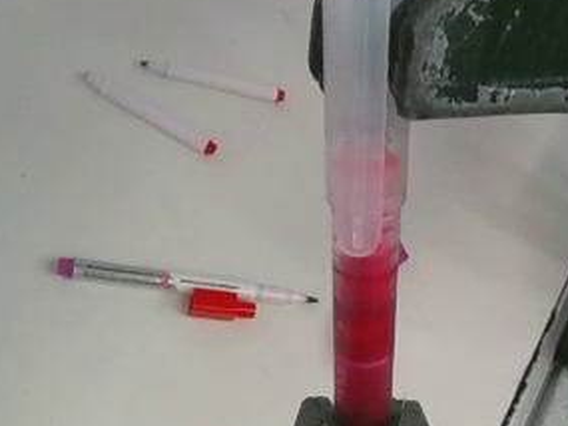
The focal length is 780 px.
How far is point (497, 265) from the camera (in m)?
0.49
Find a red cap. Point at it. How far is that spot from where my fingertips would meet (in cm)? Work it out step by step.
Where the fingertips would meet: at (363, 418), depth ≈ 14.9 cm
Red cap: at (220, 305), depth ≈ 40.3 cm
Ahead = object depth - fingertip depth = 40.3 - 14.9 = 25.4 cm
Right of the fingertips ≈ -7.8 cm
Down from the fingertips ≈ -2.7 cm
Straight-line distance = sqrt(ahead^2 + right^2 + down^2) = sqrt(25.4^2 + (-7.8)^2 + (-2.7)^2) = 26.7 cm
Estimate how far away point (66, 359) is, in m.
0.37
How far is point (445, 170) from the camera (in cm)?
51.0
